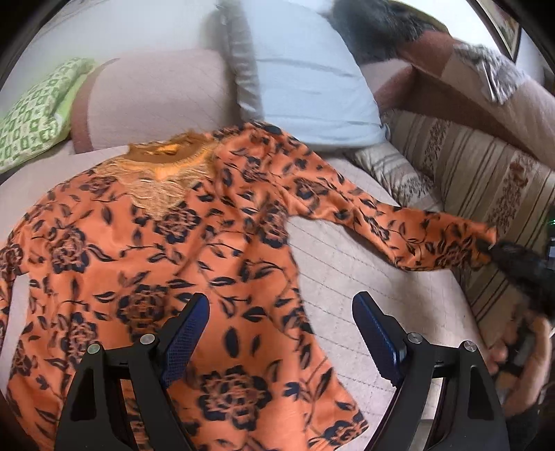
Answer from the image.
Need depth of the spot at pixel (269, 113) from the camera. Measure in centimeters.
About 41.5cm from the camera.

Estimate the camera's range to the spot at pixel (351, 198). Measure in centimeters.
Estimated at 37.9cm.

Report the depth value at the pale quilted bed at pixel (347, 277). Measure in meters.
Estimated at 0.311m.

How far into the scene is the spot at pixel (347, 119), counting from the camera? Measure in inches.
18.5in.

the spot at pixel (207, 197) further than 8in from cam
Yes

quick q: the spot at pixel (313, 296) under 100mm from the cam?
No

